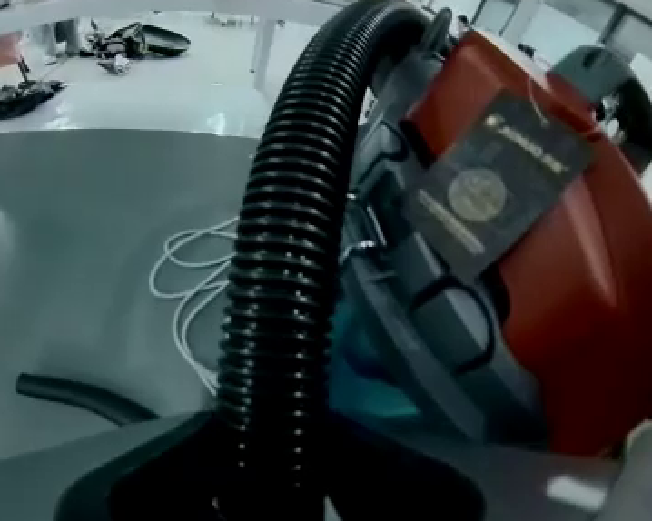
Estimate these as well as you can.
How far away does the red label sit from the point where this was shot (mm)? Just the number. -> not found
